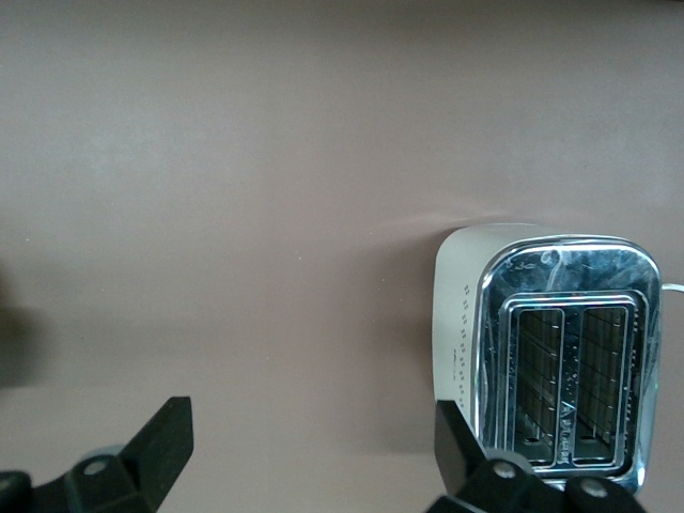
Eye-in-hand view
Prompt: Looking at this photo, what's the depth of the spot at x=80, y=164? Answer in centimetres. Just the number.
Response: 48.0

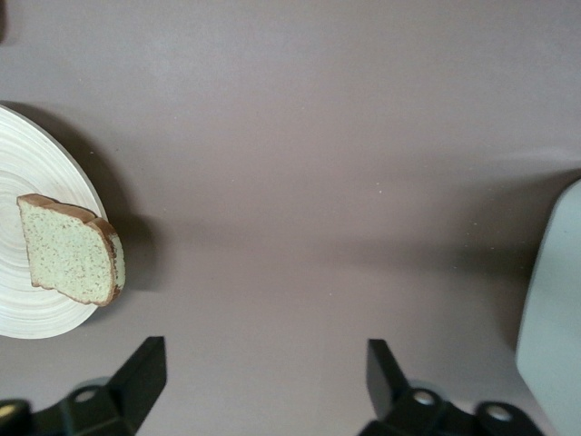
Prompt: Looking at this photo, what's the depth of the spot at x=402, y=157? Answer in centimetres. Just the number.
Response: 35.3

